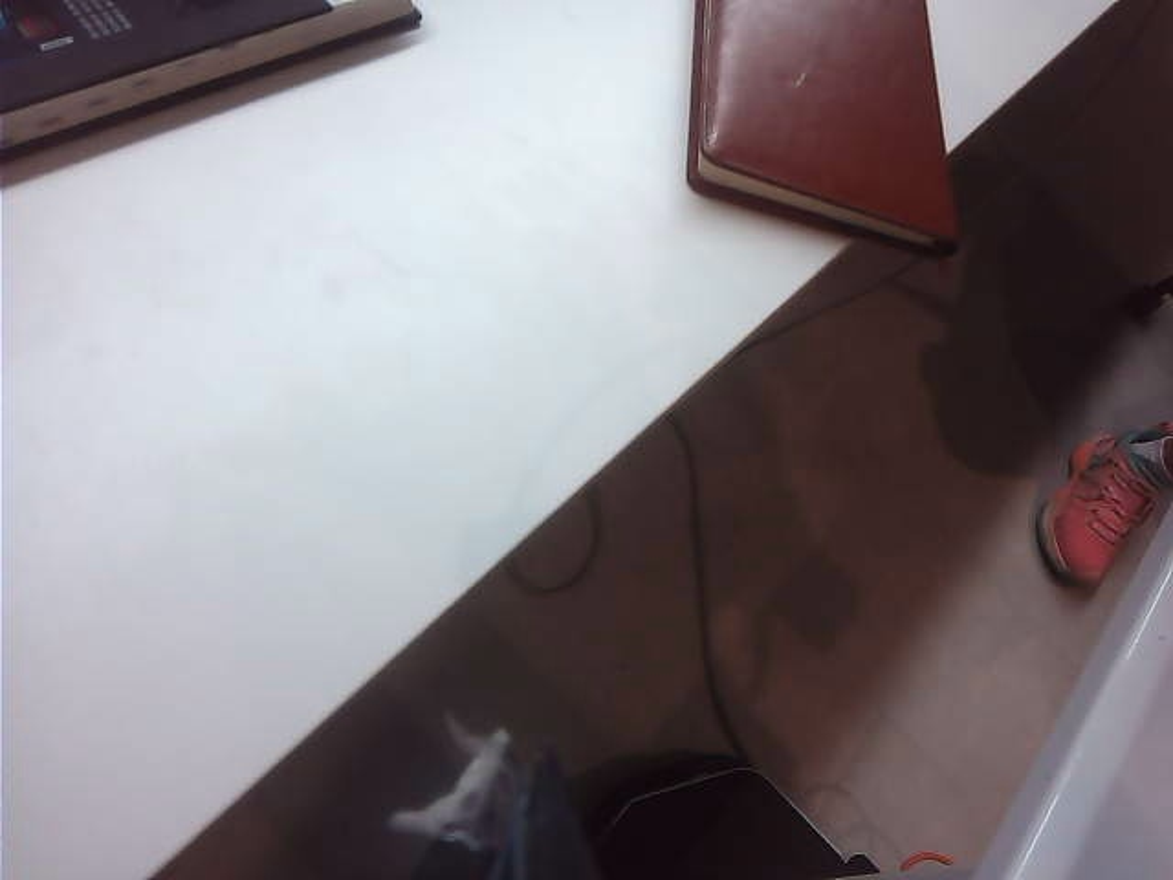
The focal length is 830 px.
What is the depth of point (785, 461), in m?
1.279
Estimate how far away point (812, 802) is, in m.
1.077
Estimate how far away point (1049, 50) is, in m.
0.567
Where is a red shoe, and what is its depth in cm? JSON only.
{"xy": [1089, 517], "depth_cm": 129.0}
